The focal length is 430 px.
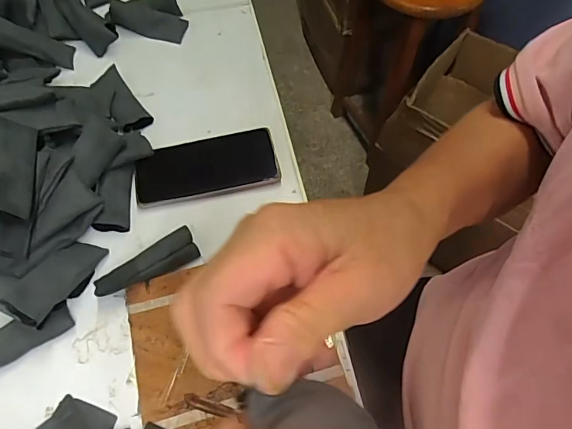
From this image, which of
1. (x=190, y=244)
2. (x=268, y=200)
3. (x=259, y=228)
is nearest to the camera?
(x=259, y=228)

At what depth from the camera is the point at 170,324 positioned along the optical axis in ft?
1.334

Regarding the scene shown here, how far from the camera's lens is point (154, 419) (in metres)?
0.365

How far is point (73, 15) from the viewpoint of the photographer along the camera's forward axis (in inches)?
22.90

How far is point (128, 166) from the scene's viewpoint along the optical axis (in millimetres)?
486

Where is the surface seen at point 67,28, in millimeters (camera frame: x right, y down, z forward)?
(-303, -258, 597)

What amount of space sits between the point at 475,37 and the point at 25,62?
2.875ft

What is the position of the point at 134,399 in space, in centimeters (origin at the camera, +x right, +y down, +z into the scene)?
(-13.6, 16.6, 38.4)

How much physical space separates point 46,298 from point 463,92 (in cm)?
107.8

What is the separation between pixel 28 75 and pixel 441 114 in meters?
0.973

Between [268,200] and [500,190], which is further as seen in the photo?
[268,200]

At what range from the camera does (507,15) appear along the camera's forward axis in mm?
962

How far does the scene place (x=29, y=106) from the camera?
0.453m

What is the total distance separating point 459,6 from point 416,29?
0.112 m

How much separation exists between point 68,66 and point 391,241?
1.909 ft

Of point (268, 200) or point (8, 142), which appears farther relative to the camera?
point (268, 200)

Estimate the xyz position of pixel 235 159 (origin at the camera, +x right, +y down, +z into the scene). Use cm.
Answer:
(-5.9, -6.4, 50.4)

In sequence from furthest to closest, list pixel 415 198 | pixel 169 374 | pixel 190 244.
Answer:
1. pixel 190 244
2. pixel 169 374
3. pixel 415 198

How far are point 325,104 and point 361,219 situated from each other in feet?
4.733

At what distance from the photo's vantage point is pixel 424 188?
0.684 ft

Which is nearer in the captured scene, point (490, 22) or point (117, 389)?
point (117, 389)

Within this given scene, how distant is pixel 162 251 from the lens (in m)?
0.428

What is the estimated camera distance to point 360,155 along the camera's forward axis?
1.431 meters
